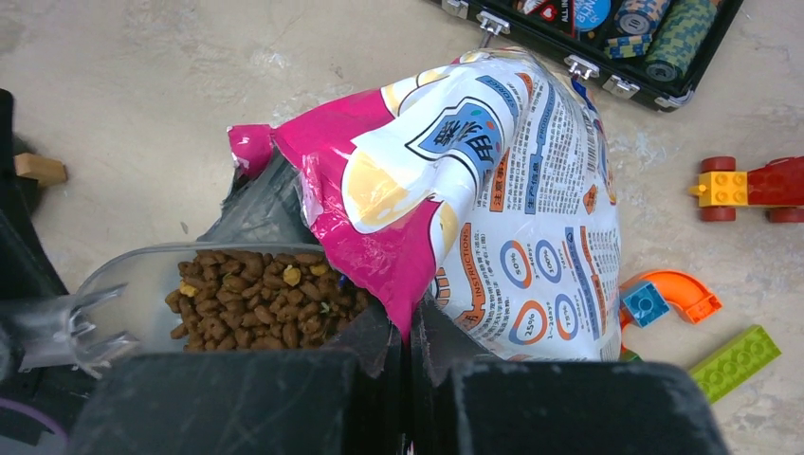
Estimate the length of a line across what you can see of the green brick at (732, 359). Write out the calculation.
Physical size ≈ 3.8 cm
Opposite edges: (722, 345), (747, 379)
Size in the image = √((747 − 722)² + (379 − 345)²) = 42 px
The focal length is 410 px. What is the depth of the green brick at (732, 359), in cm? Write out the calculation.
Depth = focal length × physical size ÷ size in the image = 410 × 3.8 ÷ 42 = 37.1 cm
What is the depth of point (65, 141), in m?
0.459
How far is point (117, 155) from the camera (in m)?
0.454
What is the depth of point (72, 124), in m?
0.460
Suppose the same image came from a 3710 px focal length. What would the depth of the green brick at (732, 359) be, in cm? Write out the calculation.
Depth = focal length × physical size ÷ size in the image = 3710 × 3.8 ÷ 42 = 335.7 cm
